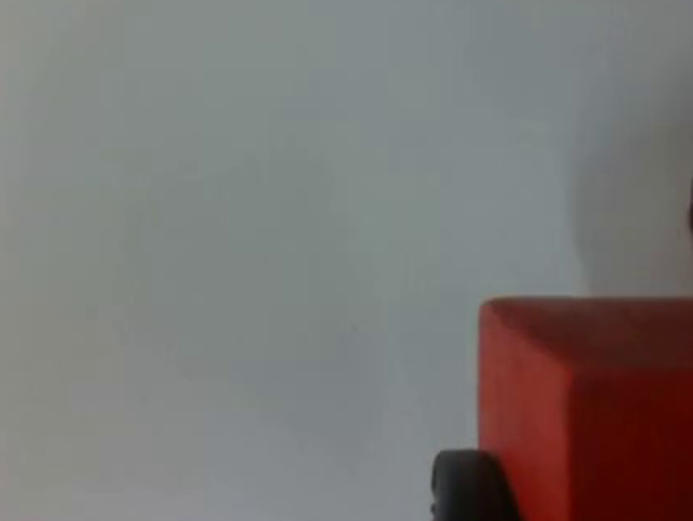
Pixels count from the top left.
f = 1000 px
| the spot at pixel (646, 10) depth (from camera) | 36 centimeters |
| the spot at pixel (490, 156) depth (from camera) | 35 centimeters |
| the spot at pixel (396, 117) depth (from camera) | 36 centimeters |
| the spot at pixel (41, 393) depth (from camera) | 34 centimeters |
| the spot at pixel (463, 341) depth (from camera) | 33 centimeters |
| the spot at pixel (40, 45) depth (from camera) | 37 centimeters |
